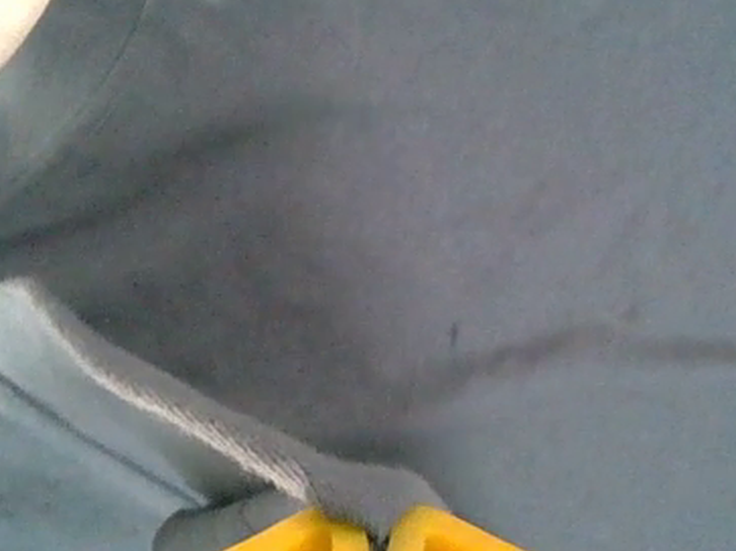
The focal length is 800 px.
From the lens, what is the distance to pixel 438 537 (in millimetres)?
83

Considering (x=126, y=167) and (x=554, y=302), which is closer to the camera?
(x=126, y=167)

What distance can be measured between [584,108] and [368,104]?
0.325ft

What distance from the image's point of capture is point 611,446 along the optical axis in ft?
1.116

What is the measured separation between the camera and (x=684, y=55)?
347 millimetres

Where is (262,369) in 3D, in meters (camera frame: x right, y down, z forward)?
(-0.035, 0.031, 0.269)

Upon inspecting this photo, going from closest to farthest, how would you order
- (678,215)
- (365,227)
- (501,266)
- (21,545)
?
(21,545)
(365,227)
(501,266)
(678,215)

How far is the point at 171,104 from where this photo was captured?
250 millimetres

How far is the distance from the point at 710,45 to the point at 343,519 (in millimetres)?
336

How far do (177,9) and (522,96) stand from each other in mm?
135

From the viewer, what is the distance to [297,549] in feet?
0.265

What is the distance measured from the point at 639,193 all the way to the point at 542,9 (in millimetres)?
89

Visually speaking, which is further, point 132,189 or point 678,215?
point 678,215

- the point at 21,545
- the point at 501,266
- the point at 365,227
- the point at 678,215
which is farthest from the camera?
the point at 678,215

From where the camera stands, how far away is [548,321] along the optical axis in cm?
32.1

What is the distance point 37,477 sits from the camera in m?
0.231

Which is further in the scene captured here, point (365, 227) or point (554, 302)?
point (554, 302)

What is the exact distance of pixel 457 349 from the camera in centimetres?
30.2

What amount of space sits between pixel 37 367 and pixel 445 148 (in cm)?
15.9

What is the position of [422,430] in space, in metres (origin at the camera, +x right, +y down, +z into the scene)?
(0.020, 0.057, 0.298)

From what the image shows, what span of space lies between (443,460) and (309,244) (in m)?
0.098

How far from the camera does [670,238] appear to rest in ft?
1.145

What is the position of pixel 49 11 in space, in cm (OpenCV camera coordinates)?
(-9.4, -7.8, 23.3)
